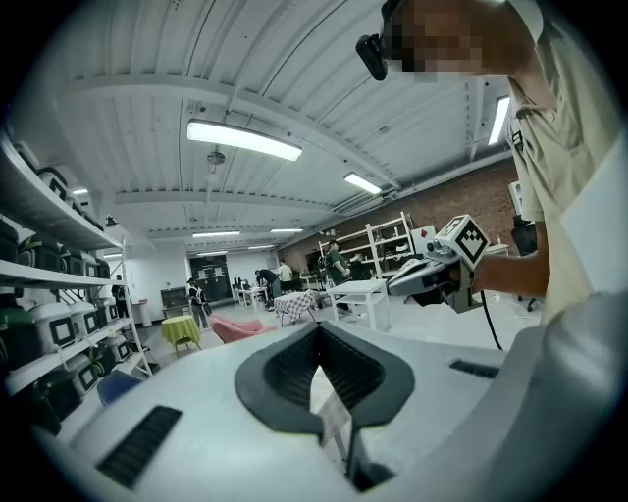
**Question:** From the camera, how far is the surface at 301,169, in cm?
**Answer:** Approximately 244.3 cm.

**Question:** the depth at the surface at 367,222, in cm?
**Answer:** 455.1 cm from the camera.

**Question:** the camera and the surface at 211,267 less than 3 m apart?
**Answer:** No.

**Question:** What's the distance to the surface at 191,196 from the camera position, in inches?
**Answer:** Somewhere near 82.6 in.

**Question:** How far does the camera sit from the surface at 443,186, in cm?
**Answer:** Close to 285.3 cm.

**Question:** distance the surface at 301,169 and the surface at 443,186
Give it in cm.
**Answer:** My estimate is 344.2 cm.

